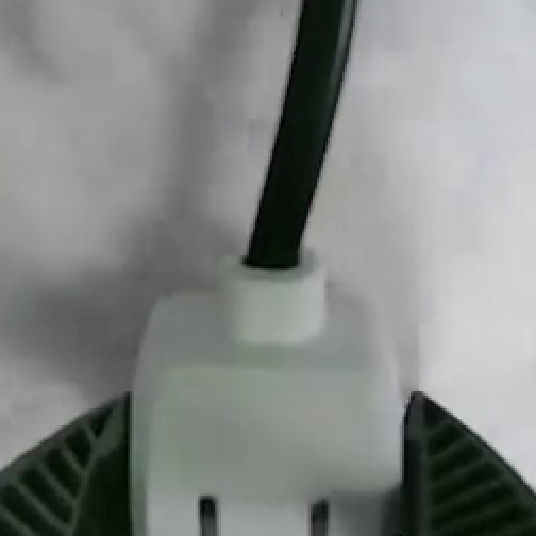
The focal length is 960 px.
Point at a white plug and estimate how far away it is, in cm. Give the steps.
Location: (269, 398)
Endpoints: (132, 478), (400, 478)
Span in the image = 400 - 132 = 268 px
Real span ≈ 2.8 cm
Depth = focal length * real span / span in the image = 960 * 2.8 / 268 = 10.0 cm
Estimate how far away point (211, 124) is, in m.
0.118
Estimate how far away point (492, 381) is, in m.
0.135
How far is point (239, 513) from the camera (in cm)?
10.2
